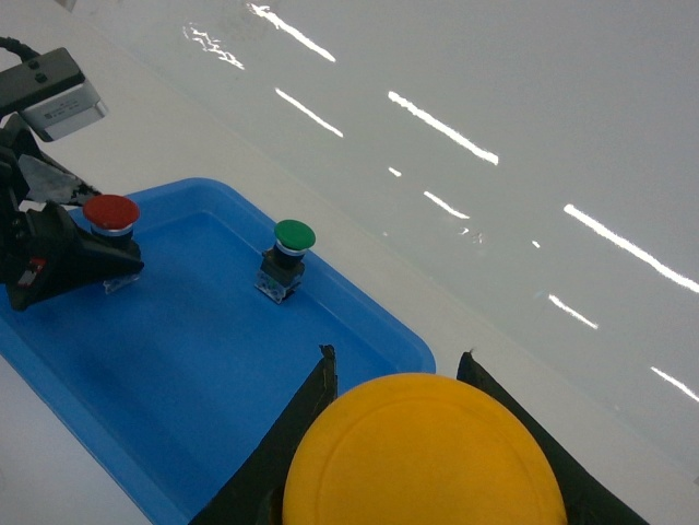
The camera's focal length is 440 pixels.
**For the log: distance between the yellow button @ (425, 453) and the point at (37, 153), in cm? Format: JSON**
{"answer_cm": 34}

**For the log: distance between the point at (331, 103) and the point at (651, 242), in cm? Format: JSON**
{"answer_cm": 43}

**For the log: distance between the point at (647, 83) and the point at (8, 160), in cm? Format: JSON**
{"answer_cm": 57}

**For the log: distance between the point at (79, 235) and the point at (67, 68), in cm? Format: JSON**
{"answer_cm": 11}

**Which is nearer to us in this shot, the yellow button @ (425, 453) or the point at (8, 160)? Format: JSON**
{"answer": "yellow button @ (425, 453)"}

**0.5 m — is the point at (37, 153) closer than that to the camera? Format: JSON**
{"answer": true}

